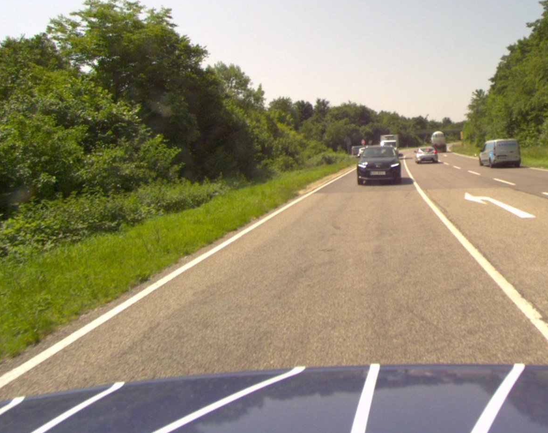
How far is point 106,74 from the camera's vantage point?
2263 cm

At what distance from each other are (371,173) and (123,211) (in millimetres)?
9452

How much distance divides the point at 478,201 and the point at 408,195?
9.69 feet

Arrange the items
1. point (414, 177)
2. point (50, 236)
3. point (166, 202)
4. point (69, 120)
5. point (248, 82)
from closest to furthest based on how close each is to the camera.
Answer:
1. point (50, 236)
2. point (166, 202)
3. point (69, 120)
4. point (414, 177)
5. point (248, 82)

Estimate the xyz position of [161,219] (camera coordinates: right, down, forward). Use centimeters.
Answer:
(-276, -1, 1245)

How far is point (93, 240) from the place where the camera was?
9.91m

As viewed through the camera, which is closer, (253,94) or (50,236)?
(50,236)

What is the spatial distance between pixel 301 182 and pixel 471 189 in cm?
883

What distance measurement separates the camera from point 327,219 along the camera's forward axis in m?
10.4

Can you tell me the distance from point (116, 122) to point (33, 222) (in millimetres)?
8675

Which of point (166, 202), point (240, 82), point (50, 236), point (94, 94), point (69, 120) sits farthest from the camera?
point (240, 82)

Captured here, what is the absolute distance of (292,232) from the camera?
359 inches

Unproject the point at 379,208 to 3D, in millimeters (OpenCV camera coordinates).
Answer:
(2912, -183, 11394)

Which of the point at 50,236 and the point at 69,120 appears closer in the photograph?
the point at 50,236

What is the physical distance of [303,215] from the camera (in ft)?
37.0

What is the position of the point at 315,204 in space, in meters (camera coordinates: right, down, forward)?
(1.39, -0.39, 13.40)

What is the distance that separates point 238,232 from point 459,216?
493 cm

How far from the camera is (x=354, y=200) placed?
44.5 ft

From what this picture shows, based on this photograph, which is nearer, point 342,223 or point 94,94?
point 342,223

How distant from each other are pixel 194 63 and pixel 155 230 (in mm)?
17535

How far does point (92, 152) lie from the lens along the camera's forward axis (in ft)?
52.4

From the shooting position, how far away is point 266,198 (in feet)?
49.1

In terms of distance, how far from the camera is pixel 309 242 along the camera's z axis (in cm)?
801
